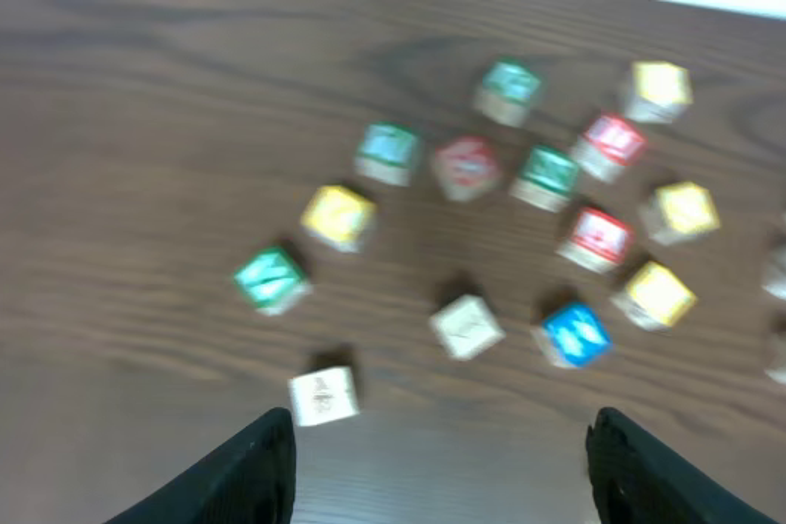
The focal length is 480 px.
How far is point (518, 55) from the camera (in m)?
0.385
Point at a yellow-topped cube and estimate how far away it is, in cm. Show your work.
Location: (338, 215)
Edges: (325, 240), (351, 192)
Apparent size = √((351 - 325)² + (240 - 192)²) = 55 px
Physical size ≈ 3.6 cm
Depth = focal length · physical size / apparent size = 480 · 3.6 / 55 = 31.4 cm
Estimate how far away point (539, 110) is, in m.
0.375
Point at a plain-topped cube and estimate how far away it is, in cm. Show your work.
Location: (545, 182)
Edges: (535, 204), (559, 153)
Apparent size = √((559 - 535)² + (204 - 153)²) = 56 px
Physical size ≈ 3.9 cm
Depth = focal length · physical size / apparent size = 480 · 3.9 / 56 = 33.4 cm
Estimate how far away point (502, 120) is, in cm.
36.6
